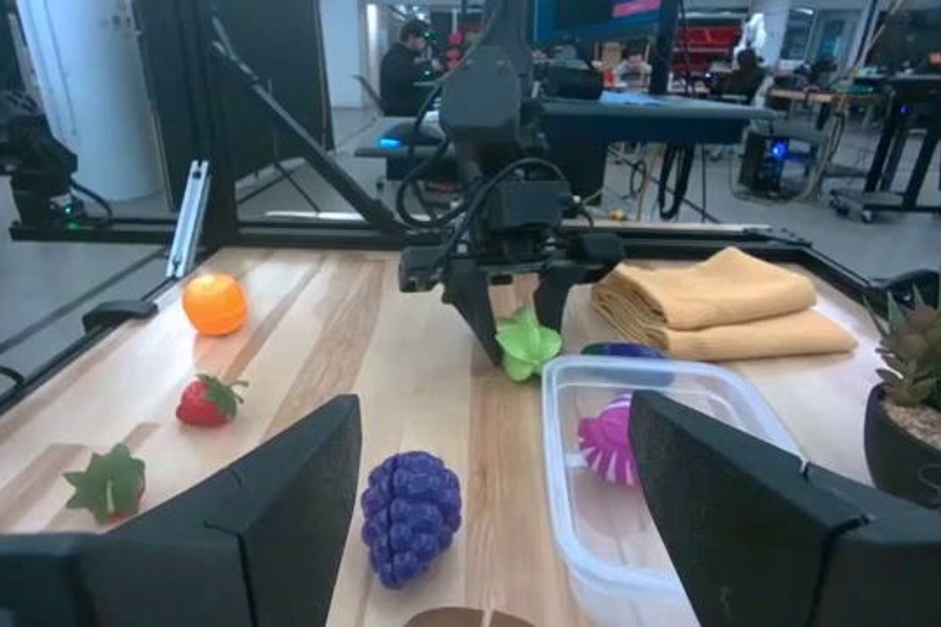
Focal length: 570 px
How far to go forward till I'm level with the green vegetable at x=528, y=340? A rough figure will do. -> 12 inches.
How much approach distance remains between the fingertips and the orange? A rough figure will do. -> It's 14 inches.
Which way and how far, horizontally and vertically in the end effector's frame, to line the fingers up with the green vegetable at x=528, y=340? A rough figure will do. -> It's 2 inches to the right and 4 inches down.
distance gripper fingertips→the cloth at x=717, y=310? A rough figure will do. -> Looks like 17 inches.
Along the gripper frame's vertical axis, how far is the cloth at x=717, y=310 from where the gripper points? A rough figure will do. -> For the arm to point straight at the cloth at x=717, y=310, its up/down shift in the gripper's frame is 4 inches down.
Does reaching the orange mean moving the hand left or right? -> Pretty sure it's left.
